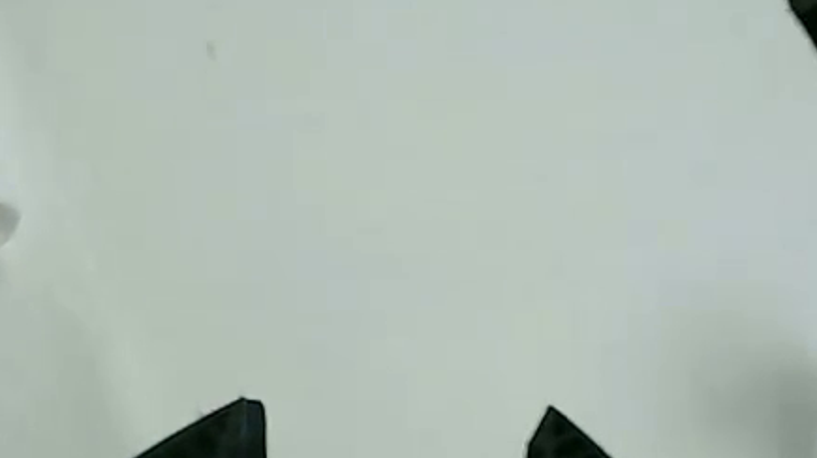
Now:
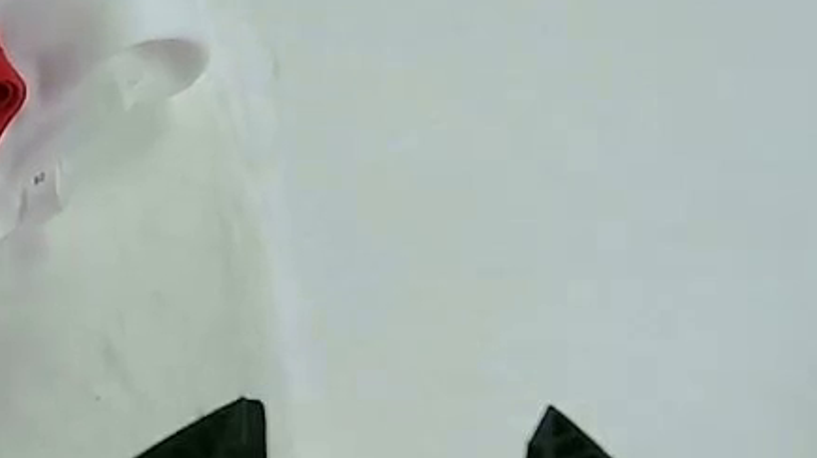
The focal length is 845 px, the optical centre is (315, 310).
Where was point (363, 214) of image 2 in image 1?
[191, 315]
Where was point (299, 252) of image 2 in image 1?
[139, 358]
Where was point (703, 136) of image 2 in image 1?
[469, 192]
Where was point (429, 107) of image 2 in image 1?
[231, 213]
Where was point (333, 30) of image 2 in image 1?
[135, 164]
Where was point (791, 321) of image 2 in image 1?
[577, 331]
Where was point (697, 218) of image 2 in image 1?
[479, 261]
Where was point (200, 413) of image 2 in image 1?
out of view
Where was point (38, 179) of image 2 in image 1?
out of view
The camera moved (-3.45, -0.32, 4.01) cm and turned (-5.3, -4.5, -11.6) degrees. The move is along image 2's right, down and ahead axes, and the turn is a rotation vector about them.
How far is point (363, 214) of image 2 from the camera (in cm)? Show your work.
Same point in image 1: (191, 315)
Lens distortion: small
With the camera's turn undone = (191, 315) rotated by (5.3, 4.5, 11.6) degrees = (267, 219)
Disparity in x = 267 - 363 = -96 px
Pixels from centre = 267 - 315 = -48 px
Depth = (focal length * move right - pixels from centre * move ahead) / disparity = (845 * (-3.45) - (-48) * 4.01) / (-96) = (-2915.25 - (-192.48)) / (-96) = -2722.77 / (-96) = 28.4 cm
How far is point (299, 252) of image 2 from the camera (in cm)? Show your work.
Same point in image 1: (139, 358)
Lens distortion: small
With the camera's turn undone = (139, 358) rotated by (5.3, 4.5, 11.6) degrees = (209, 251)
Disparity in x = 209 - 299 = -90 px
Pixels from centre = 209 - 315 = -106 px
Depth = (focal length * move right - pixels from centre * move ahead) / disparity = (845 * (-3.45) - (-106) * 4.01) / (-90) = (-2915.25 - (-425.06)) / (-90) = -2490.19 / (-90) = 27.7 cm
